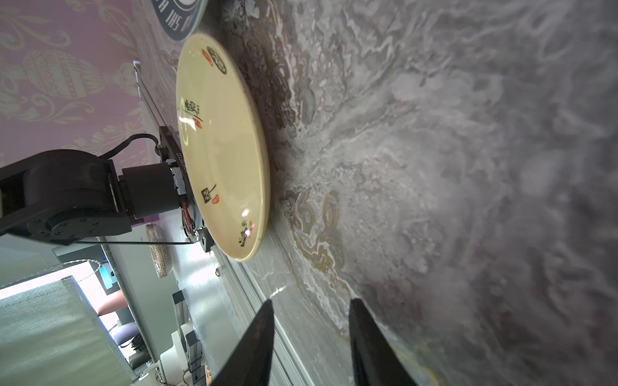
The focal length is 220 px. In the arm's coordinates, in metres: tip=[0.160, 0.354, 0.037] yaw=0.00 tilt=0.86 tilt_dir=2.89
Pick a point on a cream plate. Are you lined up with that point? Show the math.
Cream plate: at (222, 134)
Spot straight below the gripper: (308, 312)
Offset right in the image ≈ -0.122 m
Offset up in the image ≈ 0.065 m
Image right, in the arm's axes = (cos(yaw), sin(yaw)) = (cos(0.00), sin(0.00)) = (1.000, 0.000)
Image up, in the arm's axes = (-sin(yaw), cos(yaw)) = (0.000, 1.000)
Move = offset right * image right + offset up * image up = -0.122 * (1.000, 0.000) + 0.065 * (0.000, 1.000) = (-0.122, 0.065) m
New position = tip + move = (0.160, 0.354) + (-0.122, 0.065) = (0.038, 0.419) m
Distance to move = sqrt((-0.122)^2 + 0.065^2) = 0.138 m
Lined up (within 0.02 m)? 0.138 >= 0.02, so no
